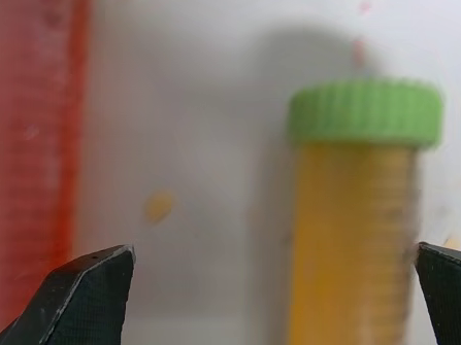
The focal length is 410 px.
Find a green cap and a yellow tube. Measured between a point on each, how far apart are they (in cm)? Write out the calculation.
Green cap: at (362, 111), depth ≈ 8.7 cm
Yellow tube: at (355, 214), depth ≈ 9.2 cm
Difference in the image plane ≈ 2.2 cm
Depth difference = 9.2 − 8.7 = 0.5 cm
Total distance = √(difference in the image plane² + depth difference²) = √(2.2² + 0.5²) = 2.3 cm
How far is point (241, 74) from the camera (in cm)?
11.0
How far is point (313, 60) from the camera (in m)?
0.111
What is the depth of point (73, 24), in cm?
10.4
